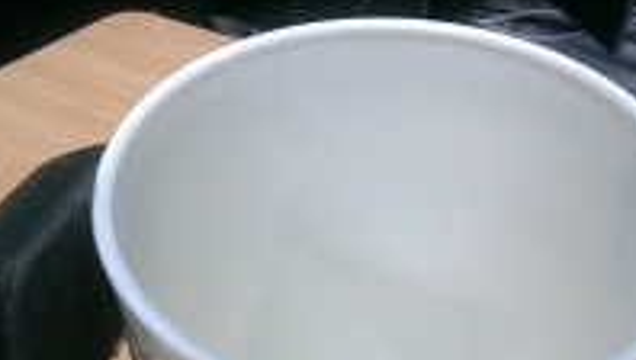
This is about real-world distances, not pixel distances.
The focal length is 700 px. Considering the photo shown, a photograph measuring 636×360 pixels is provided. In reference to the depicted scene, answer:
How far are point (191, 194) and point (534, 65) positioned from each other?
5.2 centimetres

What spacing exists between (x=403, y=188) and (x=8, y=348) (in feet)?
0.25

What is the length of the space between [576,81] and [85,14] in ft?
4.51

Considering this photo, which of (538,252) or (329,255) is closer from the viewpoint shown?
(538,252)

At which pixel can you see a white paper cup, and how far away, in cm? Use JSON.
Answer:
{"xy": [403, 268], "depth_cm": 13.8}

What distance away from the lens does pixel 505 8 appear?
1.92m

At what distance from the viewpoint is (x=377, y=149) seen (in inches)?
4.87

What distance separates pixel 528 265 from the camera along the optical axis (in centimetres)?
11.6

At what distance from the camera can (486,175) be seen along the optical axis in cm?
11.7

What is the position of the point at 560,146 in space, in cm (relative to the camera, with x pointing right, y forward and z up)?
(3.5, 10.1, 0.5)

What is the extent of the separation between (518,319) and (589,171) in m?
0.04

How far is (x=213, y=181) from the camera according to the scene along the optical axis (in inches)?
4.18

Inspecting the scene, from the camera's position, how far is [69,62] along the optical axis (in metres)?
0.49

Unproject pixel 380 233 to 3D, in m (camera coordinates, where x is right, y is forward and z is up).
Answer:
(0.012, 0.135, -0.010)

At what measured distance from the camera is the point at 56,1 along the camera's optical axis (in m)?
1.27

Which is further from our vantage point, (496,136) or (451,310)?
(451,310)

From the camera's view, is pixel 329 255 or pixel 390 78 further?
pixel 329 255

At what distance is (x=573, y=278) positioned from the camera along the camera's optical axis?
0.10 m
